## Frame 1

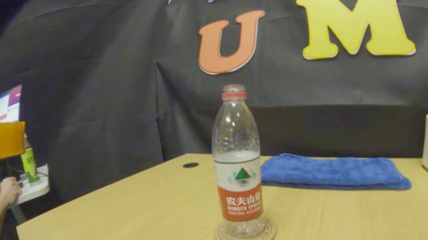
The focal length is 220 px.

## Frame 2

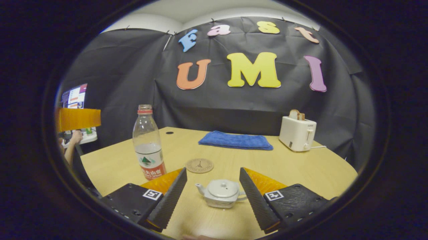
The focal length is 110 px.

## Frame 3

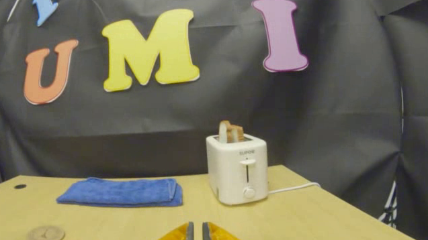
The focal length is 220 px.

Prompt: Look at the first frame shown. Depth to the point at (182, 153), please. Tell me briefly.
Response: It's 40.0 inches away.

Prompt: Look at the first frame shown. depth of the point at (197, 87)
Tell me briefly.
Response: Roughly 36.6 inches.

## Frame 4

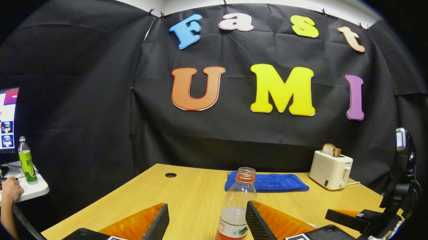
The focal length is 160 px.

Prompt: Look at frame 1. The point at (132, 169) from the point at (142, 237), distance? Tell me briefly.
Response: The distance is about 27.6 inches.

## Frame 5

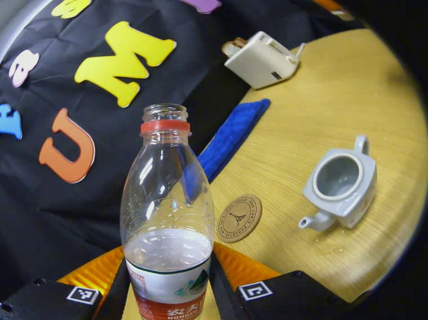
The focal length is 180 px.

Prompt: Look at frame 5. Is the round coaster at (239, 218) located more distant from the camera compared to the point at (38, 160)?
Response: no

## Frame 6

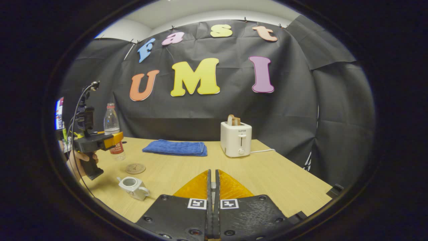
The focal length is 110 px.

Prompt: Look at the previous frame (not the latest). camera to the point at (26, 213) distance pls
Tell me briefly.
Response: It's about 17.0 inches away.

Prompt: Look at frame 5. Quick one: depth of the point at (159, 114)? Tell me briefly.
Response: 3.5 inches, roughly.

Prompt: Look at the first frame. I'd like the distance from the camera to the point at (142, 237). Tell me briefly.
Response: 11.5 inches from the camera.

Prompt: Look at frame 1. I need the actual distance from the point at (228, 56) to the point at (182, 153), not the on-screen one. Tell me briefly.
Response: They're about 21.2 inches apart.

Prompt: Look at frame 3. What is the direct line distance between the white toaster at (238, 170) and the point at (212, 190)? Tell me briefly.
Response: That's roughly 6.8 inches.

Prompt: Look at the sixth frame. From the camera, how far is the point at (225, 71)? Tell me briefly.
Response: 26.2 inches from the camera.

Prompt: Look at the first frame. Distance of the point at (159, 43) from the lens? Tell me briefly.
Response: Its depth is about 42.5 inches.

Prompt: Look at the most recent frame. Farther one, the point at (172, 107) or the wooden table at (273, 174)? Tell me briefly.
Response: The more distant is the point at (172, 107).

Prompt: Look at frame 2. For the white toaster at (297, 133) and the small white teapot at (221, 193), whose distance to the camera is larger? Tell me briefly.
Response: Probably the white toaster.

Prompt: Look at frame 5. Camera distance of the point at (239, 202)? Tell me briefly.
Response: 12.2 inches or so.

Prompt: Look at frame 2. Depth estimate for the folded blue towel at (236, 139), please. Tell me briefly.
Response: Its depth is about 21.7 inches.

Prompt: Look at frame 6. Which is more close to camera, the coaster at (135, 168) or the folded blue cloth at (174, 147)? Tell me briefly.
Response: The coaster is in front.

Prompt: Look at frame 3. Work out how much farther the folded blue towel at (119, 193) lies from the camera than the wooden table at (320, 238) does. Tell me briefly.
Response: Estimated 9.6 inches.

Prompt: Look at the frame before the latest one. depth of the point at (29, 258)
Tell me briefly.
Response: Maybe 12.4 inches.

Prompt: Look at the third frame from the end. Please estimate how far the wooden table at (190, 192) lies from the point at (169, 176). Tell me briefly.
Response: That's roughly 6.4 inches.

